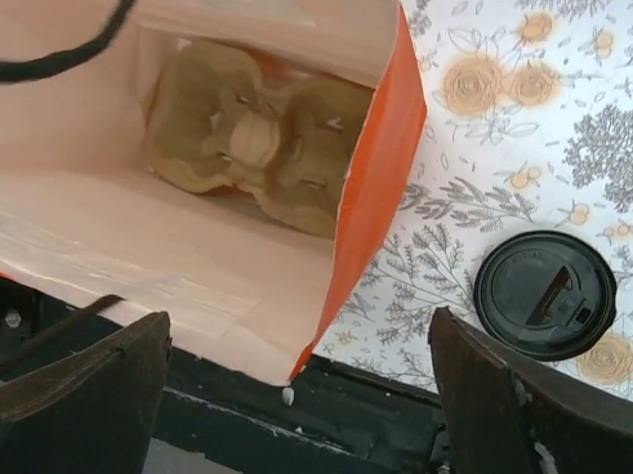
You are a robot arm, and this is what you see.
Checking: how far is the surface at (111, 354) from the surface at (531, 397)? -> It's about 3.3 inches.
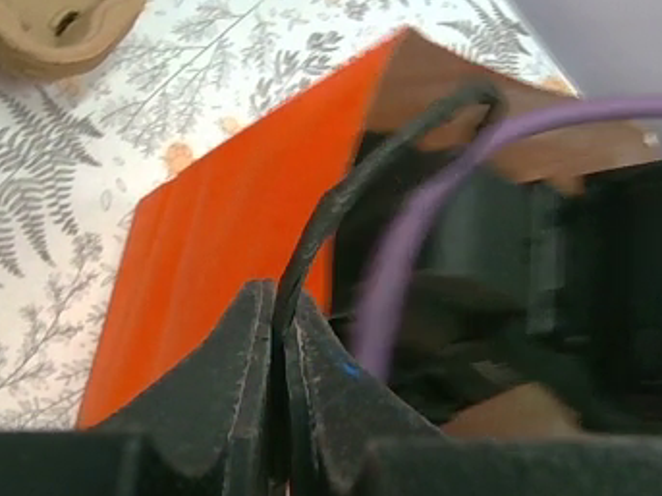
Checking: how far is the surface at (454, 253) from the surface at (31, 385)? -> It's about 11.5 inches.
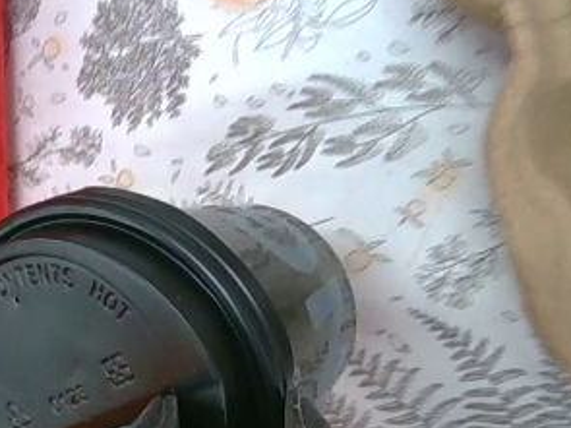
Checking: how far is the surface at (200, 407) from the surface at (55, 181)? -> It's about 8.7 inches.
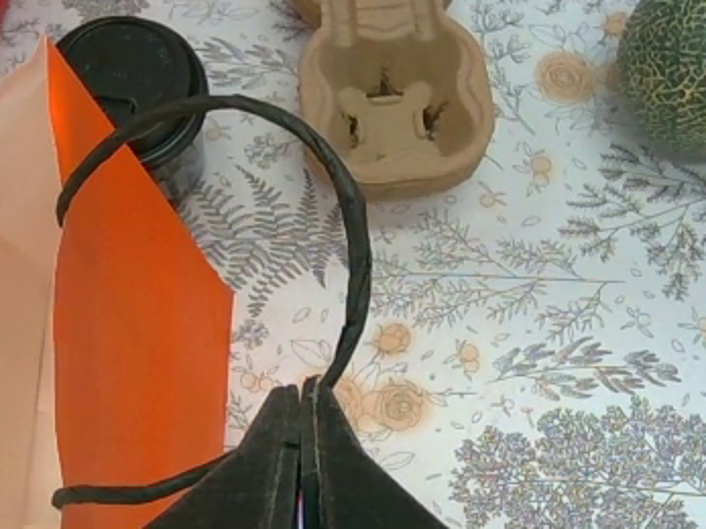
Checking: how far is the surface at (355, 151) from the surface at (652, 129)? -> It's about 6.7 inches.
